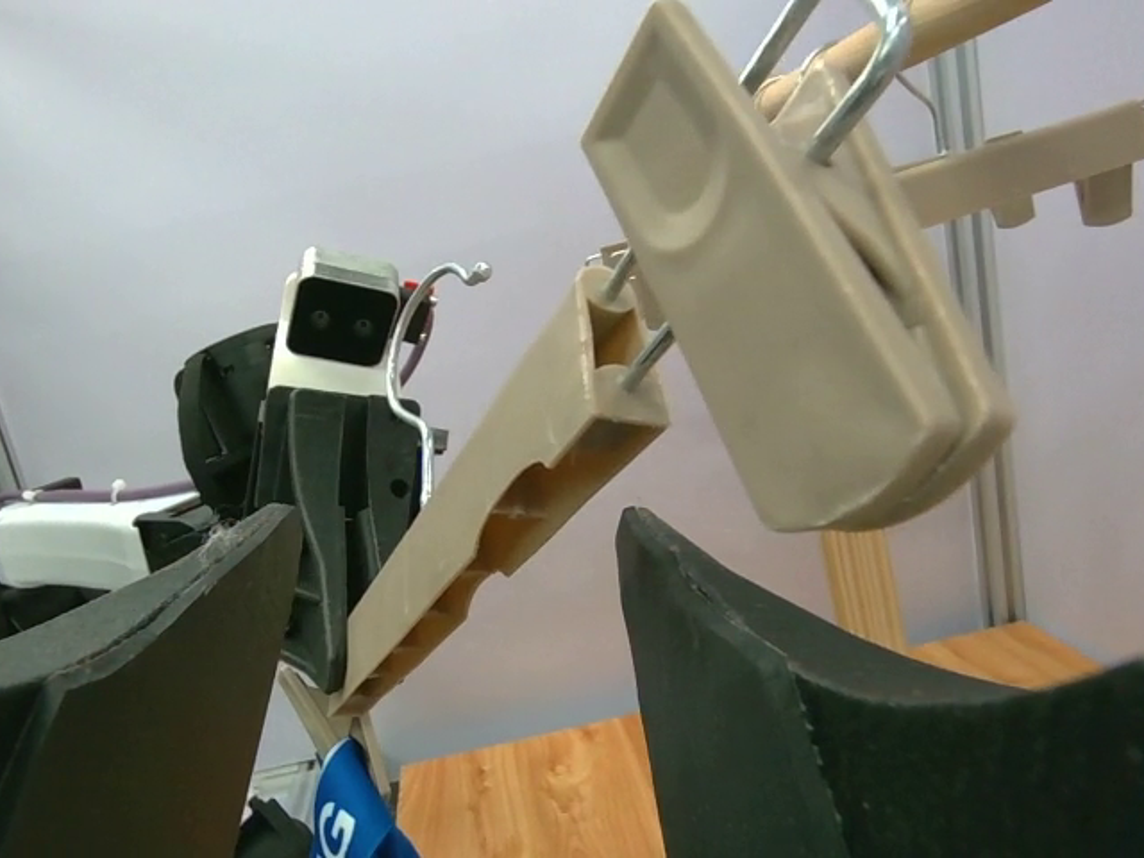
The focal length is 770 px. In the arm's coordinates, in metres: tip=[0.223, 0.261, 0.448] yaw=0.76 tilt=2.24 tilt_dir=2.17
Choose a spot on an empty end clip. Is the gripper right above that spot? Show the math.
Empty end clip: pixel (792, 304)
Where the gripper would land: (457, 525)
Error right in the image ≈ 0.041 m
Error up in the image ≈ -0.075 m, after correcting for the viewing angle (in raw pixels, the point is above the landing spot)
Image right, in the arm's axes = (cos(yaw), sin(yaw)) = (cos(0.76), sin(0.76)) = (0.725, 0.689)
Image up, in the arm's axes = (-sin(yaw), cos(yaw)) = (-0.689, 0.725)
Move = error right · image right + error up · image up = 0.041 · (0.725, 0.689) + (-0.075) · (-0.689, 0.725) = (0.081, -0.026) m
Goal = tip + move = (0.223, 0.261) + (0.081, -0.026) = (0.304, 0.235) m
Distance to move = √(0.081² + (-0.026)²) = 0.085 m
Lined up (within 0.02 m)? 0.085 ≥ 0.02, so no
